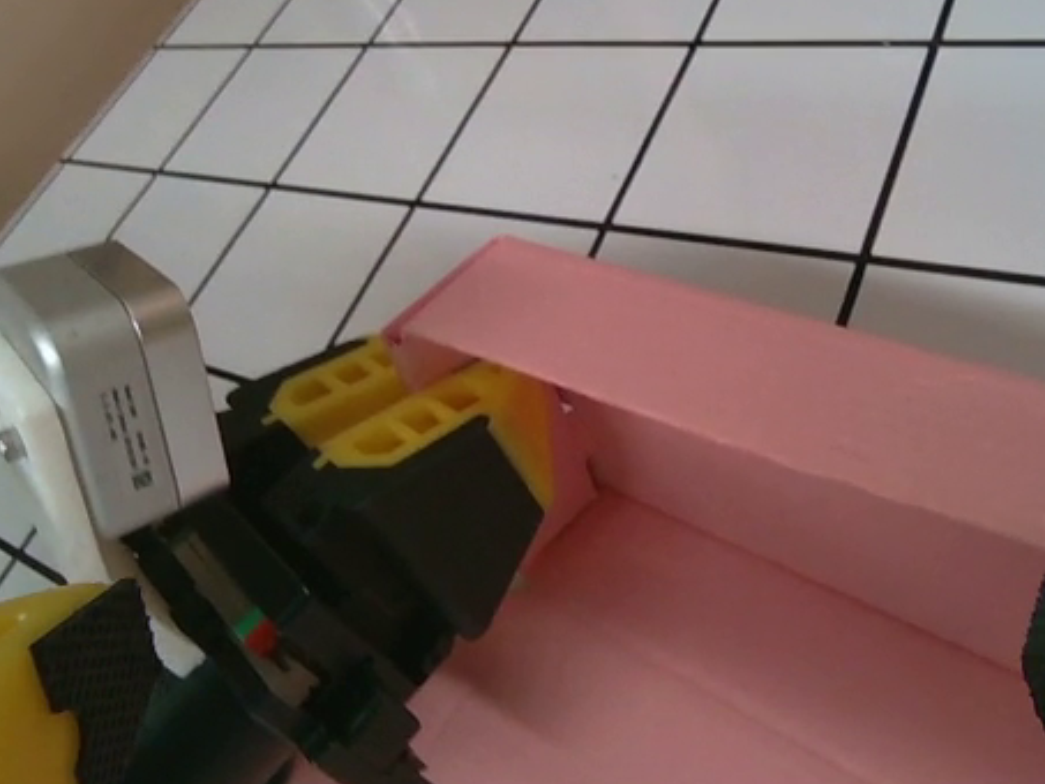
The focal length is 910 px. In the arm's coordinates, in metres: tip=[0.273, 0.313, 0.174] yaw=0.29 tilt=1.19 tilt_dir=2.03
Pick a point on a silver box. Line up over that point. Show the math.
Silver box: at (107, 365)
Spot straight below the gripper: below the picture
Error right in the picture ≈ -0.079 m
Error up in the picture ≈ 0.052 m
Picture right, in the arm's axes = (cos(yaw), sin(yaw)) = (cos(0.29), sin(0.29)) = (0.958, 0.286)
Picture up, in the arm's axes = (-sin(yaw), cos(yaw)) = (-0.286, 0.958)
Move = error right · picture right + error up · picture up = -0.079 · (0.958, 0.286) + 0.052 · (-0.286, 0.958) = (-0.091, 0.027) m
Goal = tip + move = (0.273, 0.313) + (-0.091, 0.027) = (0.182, 0.340) m
Distance to move = √((-0.091)² + 0.027²) = 0.095 m
Lined up before moving (within 0.02 m)? 0.095 ≥ 0.02, so no
